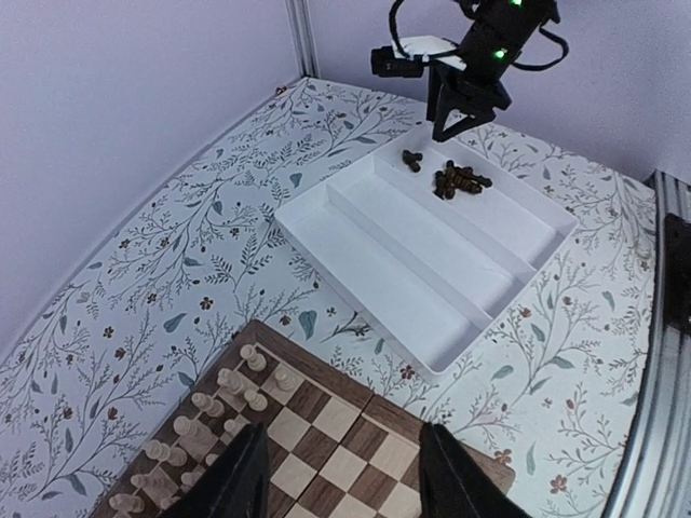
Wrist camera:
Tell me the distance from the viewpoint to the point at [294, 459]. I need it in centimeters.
27.2 cm.
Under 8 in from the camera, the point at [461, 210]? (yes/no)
No.
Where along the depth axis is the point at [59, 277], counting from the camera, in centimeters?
45.5 cm.
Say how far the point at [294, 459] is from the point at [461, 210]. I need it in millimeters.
341 mm.
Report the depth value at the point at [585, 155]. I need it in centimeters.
54.0 cm.
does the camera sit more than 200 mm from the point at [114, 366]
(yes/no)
Yes.
